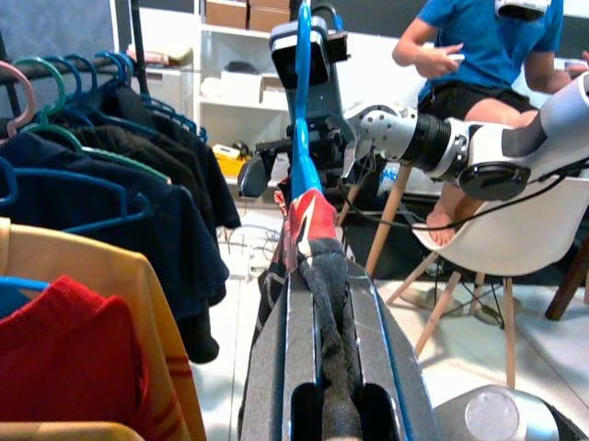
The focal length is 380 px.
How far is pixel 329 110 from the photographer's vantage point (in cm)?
31.4

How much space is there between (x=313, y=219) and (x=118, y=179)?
1.239ft

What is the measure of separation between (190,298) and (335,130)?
1.078 ft

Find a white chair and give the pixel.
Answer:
(515, 249)

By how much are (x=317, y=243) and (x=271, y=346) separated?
1.21 inches

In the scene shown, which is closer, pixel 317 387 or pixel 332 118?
pixel 317 387

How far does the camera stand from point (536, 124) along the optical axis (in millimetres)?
352

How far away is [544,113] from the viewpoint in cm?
34.5

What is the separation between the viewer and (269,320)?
8.0 cm

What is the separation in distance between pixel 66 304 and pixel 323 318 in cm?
24.2

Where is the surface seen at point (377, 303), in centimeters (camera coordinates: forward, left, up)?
(8.5, -1.8, -2.0)

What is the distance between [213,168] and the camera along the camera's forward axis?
2.402 ft

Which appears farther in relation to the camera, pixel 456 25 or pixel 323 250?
pixel 456 25

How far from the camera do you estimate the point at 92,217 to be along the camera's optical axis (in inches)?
16.14

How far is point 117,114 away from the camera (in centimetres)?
59.3

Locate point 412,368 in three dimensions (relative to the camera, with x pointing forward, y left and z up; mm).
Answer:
(71, -22, -29)

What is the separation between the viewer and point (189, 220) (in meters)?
0.48

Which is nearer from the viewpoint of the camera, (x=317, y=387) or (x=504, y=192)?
(x=317, y=387)
